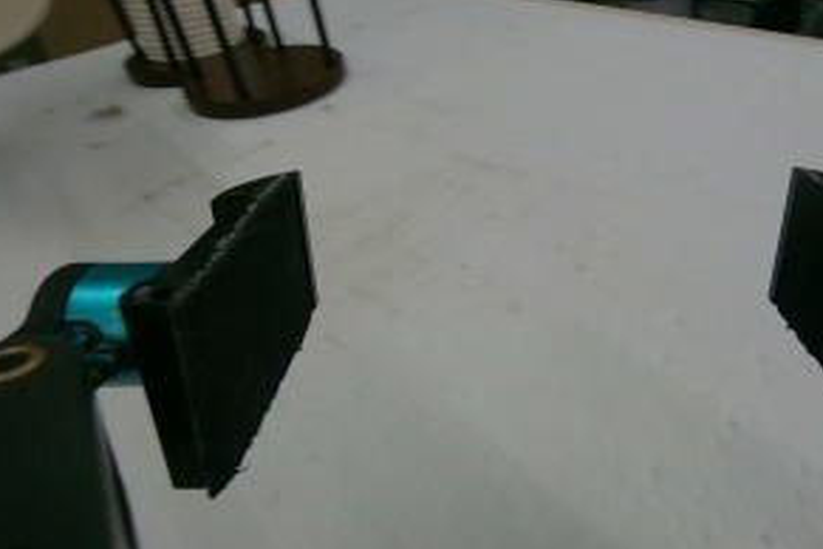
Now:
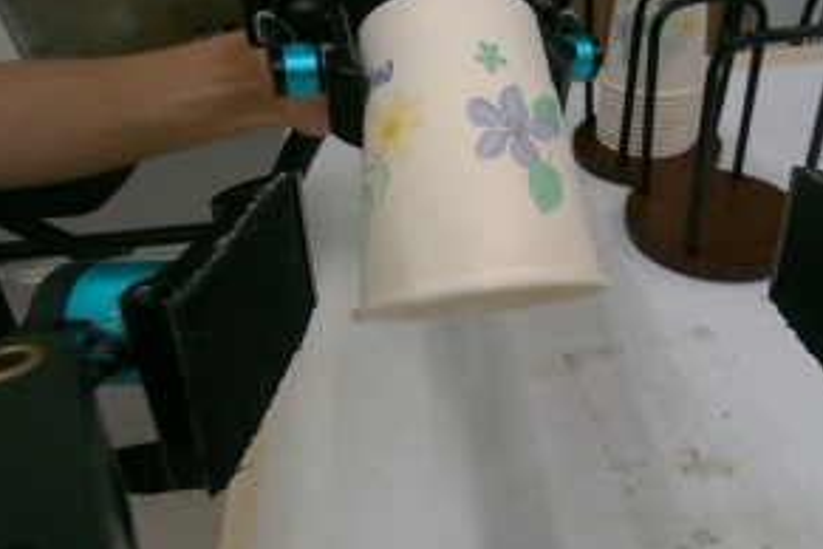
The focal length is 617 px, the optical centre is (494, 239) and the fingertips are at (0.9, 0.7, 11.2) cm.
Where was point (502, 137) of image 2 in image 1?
out of view
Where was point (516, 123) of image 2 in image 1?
out of view
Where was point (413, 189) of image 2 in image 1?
out of view
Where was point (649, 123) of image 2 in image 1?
[176, 24]
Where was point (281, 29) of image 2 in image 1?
out of view
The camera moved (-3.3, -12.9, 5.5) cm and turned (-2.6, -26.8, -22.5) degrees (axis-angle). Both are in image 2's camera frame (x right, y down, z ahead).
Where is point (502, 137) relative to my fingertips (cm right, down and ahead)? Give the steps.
In image 1: out of view, so can't triangulate
Depth by eye ≈ 14.7 cm
Right of the camera = (x - centre x) * depth / focal length = (502 - 494) * 14.7 / 617 = 0.2 cm
Down from the camera = (y - centre y) * depth / focal length = (137 - 239) * 14.7 / 617 = -2.4 cm
Offset = (right, down, depth) - fingertips = (0.2, -2.4, 14.7) - (0.9, 0.7, 11.2) = (-0.7, -3.1, 3.5) cm
Would the fingertips close on that exact spot? no
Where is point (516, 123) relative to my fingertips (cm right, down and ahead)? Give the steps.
In image 1: out of view, so can't triangulate
Depth by eye ≈ 15.0 cm
Right of the camera = (x - centre x) * depth / focal length = (516 - 494) * 15.0 / 617 = 0.5 cm
Down from the camera = (y - centre y) * depth / focal length = (123 - 239) * 15.0 / 617 = -2.8 cm
Offset = (right, down, depth) - fingertips = (0.5, -2.8, 15.0) - (0.9, 0.7, 11.2) = (-0.4, -3.5, 3.8) cm
Would the fingertips close on that exact spot? no
